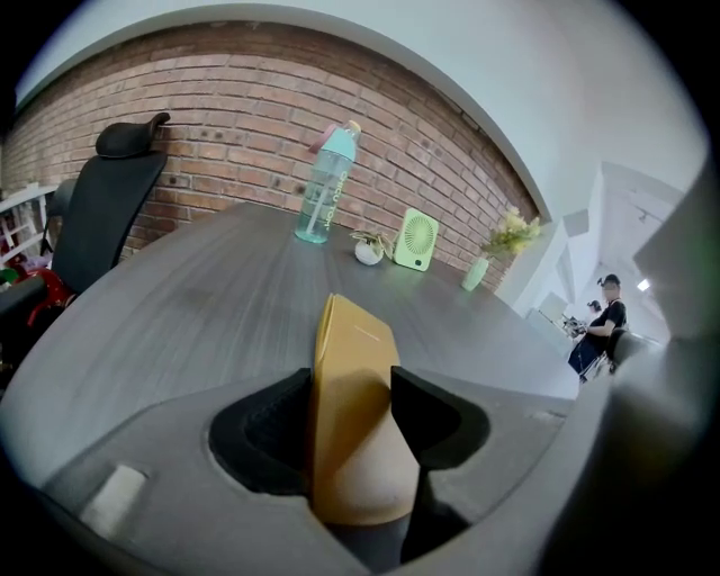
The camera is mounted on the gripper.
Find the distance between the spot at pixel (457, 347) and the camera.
8.9in
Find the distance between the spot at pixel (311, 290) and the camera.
8.5in
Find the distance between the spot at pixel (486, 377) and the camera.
7.3in
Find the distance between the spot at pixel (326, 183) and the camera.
12.0in
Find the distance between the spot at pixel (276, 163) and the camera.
18.4in
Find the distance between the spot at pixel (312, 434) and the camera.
2.6in
